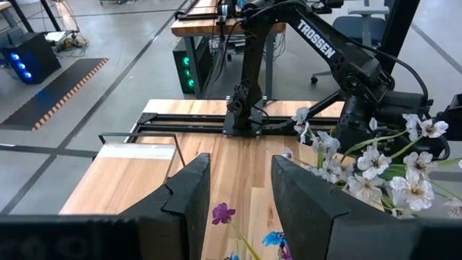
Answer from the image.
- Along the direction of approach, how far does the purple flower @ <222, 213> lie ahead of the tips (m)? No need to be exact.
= 0.19
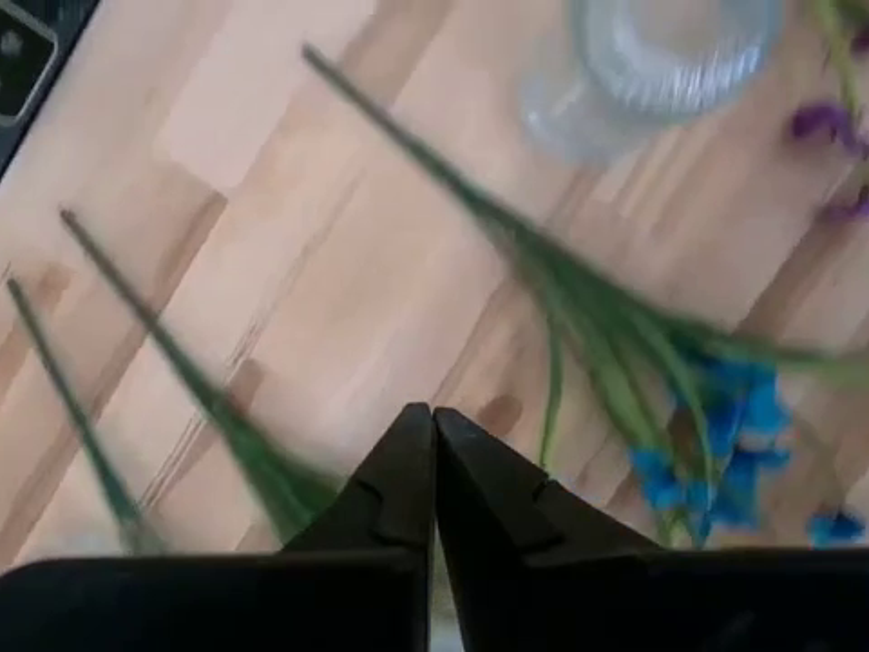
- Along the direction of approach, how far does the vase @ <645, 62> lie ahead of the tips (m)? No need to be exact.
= 0.08
